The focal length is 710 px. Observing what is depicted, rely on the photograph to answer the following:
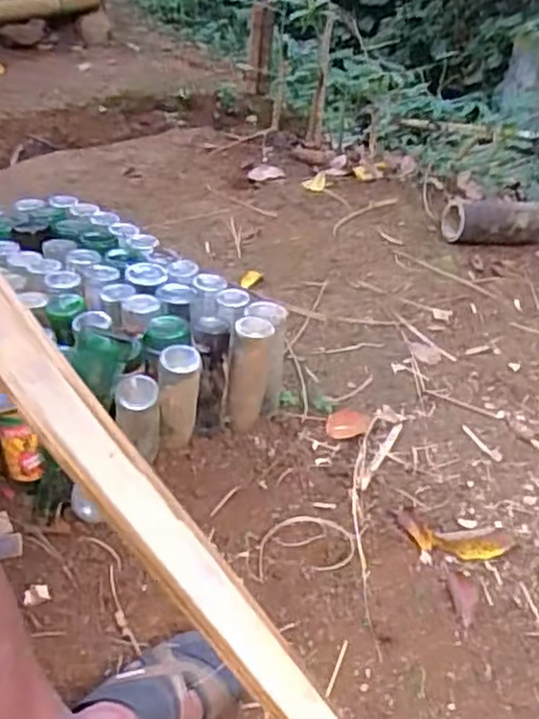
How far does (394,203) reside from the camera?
200.5cm

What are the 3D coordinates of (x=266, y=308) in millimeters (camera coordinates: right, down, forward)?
(-6, -79, 1106)

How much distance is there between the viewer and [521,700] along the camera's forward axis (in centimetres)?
82.5

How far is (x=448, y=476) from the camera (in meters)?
1.104

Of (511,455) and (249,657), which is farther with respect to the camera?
(511,455)

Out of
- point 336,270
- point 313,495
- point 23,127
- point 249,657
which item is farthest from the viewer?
point 23,127

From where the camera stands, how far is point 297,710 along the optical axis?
1.210 ft

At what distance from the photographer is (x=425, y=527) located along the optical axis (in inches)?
39.94

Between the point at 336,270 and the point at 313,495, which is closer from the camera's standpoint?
the point at 313,495

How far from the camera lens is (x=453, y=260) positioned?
1723 millimetres

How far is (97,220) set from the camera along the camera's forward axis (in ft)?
4.358

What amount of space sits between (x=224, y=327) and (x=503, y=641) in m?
0.553

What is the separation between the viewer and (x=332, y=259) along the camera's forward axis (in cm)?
166.7

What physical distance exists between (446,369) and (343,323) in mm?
228

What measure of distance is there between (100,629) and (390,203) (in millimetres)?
1489

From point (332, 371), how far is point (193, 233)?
660 mm

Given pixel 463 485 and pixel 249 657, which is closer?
pixel 249 657

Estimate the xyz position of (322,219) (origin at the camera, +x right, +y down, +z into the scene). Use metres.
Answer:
(0.138, -0.367, 1.870)

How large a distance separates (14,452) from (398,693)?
1.851ft

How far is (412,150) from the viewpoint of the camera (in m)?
2.816

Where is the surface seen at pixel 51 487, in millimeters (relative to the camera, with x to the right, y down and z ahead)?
(-291, 170, 937)

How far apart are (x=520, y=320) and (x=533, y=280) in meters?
0.212

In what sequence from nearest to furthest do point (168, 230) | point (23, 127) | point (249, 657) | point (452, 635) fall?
point (249, 657)
point (452, 635)
point (168, 230)
point (23, 127)
